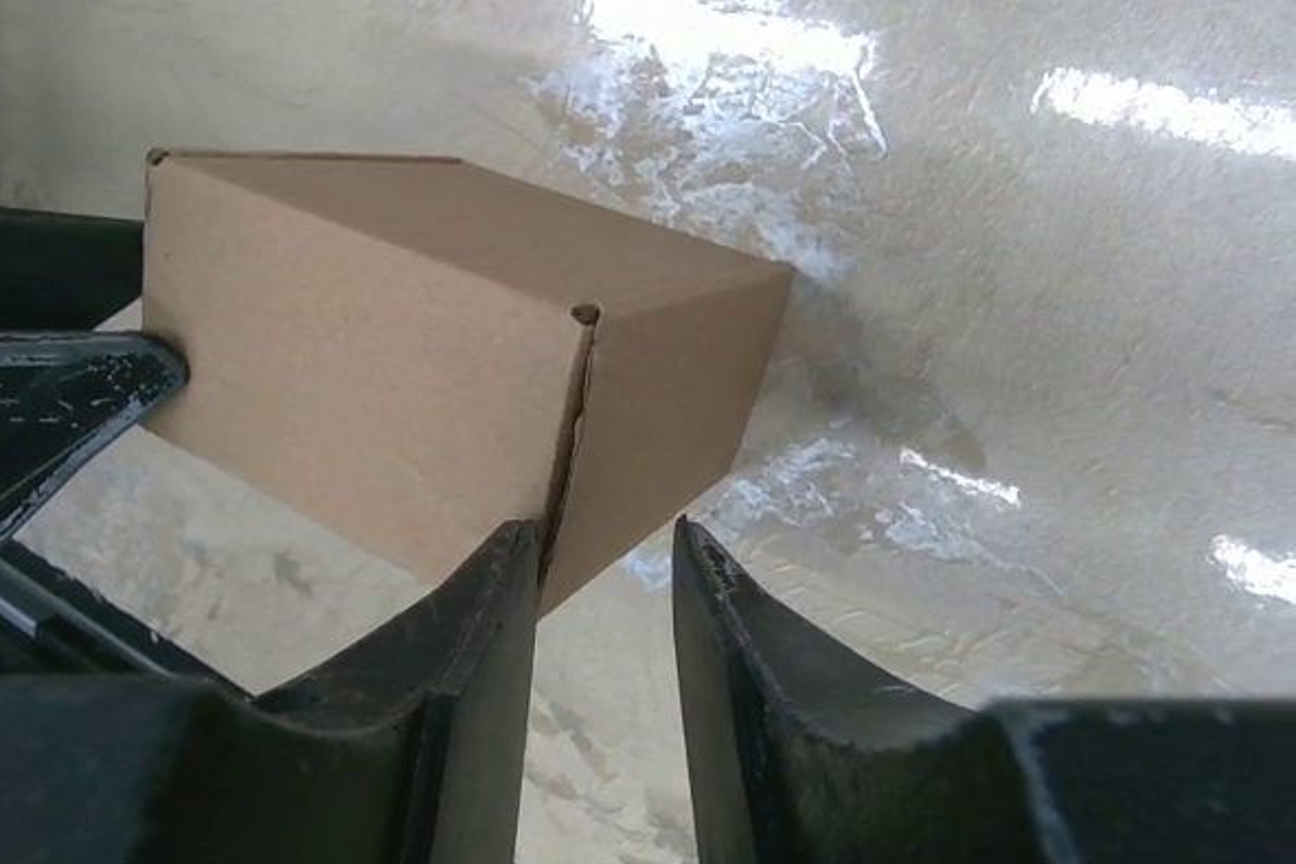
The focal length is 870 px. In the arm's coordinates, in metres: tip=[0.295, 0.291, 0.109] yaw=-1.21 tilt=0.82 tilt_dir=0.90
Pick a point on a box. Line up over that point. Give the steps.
Box: at (441, 349)
Spot straight below the gripper: (781, 438)
Offset right in the picture ≈ -0.027 m
Offset up in the picture ≈ 0.031 m
Picture right, in the arm's axes = (cos(yaw), sin(yaw)) = (cos(-1.21), sin(-1.21)) = (0.353, -0.936)
Picture up, in the arm's axes = (-sin(yaw), cos(yaw)) = (0.936, 0.353)
Move = offset right * picture right + offset up * picture up = -0.027 * (0.353, -0.936) + 0.031 * (0.936, 0.353) = (0.019, 0.036) m
New position = tip + move = (0.295, 0.291) + (0.019, 0.036) = (0.314, 0.327) m
Length of the move = sqrt(0.019^2 + 0.036^2) = 0.041 m
Lined up to begin with (within 0.02 m)? 0.041 >= 0.02, so no
